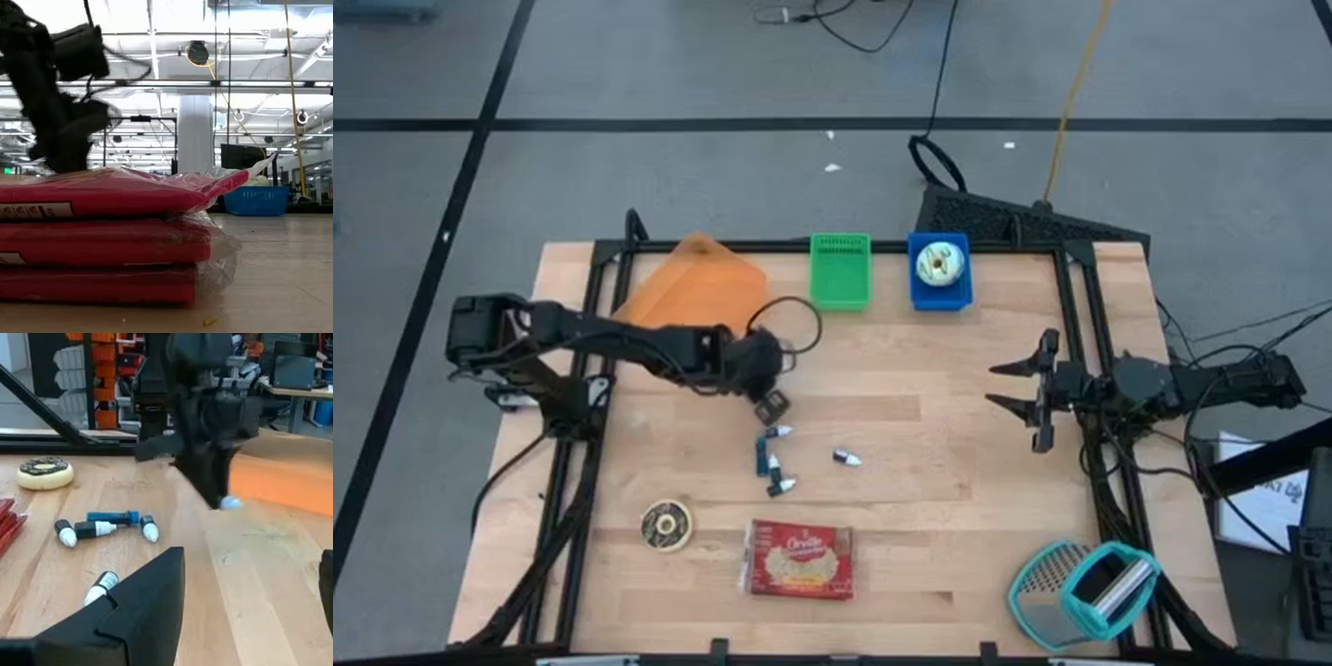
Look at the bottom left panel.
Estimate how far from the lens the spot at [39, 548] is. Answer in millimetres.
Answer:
452 millimetres.
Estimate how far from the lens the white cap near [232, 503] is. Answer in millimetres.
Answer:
484 millimetres.
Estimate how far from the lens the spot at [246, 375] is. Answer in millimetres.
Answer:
2240 millimetres.
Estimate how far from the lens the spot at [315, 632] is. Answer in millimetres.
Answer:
324 millimetres.
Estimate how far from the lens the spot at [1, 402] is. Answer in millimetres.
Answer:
3862 millimetres.
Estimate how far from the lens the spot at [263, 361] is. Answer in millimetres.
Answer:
2271 millimetres.
